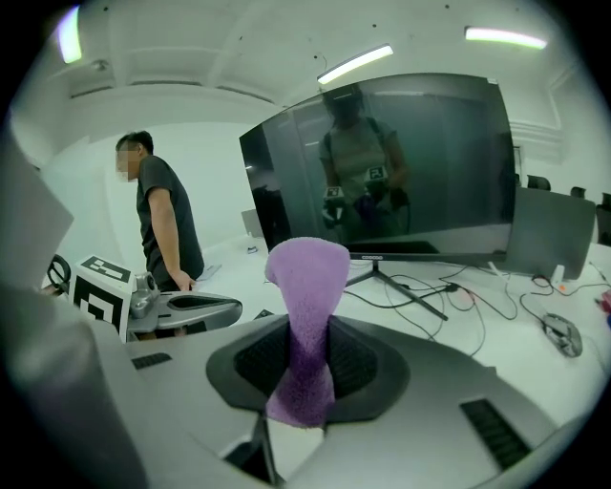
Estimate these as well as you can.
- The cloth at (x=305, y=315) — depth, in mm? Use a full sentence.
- Seen from the camera, the cloth at (x=305, y=315) lies at a depth of 90 millimetres.
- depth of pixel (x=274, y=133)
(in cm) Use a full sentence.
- Pixel (x=274, y=133) has a depth from the camera of 28.2 centimetres.
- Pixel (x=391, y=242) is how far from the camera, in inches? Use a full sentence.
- The estimated depth of pixel (x=391, y=242) from the camera is 10.6 inches.
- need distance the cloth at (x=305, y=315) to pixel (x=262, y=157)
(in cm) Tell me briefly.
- Straight-line distance, the cloth at (x=305, y=315) to pixel (x=262, y=157): 37.2 centimetres.
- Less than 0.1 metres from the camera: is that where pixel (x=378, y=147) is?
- no
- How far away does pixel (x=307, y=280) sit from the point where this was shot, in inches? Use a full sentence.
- From where the picture was taken, pixel (x=307, y=280) is about 3.9 inches away.
